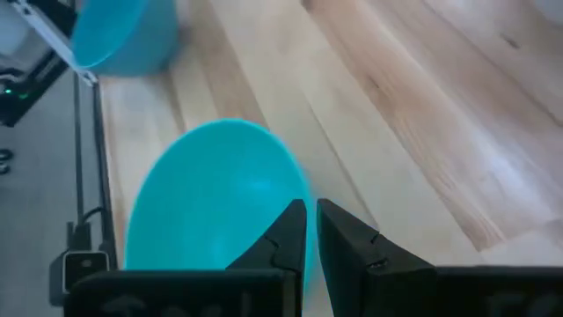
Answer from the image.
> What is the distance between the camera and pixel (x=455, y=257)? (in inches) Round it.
7 inches
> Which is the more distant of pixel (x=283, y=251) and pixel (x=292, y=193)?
Pixel (x=292, y=193)
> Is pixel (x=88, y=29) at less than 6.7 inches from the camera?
No
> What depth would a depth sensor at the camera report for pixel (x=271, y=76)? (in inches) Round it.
11 inches
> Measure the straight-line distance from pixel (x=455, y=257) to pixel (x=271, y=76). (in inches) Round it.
8 inches
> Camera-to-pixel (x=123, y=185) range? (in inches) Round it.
14 inches
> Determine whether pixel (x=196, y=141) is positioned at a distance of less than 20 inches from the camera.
Yes
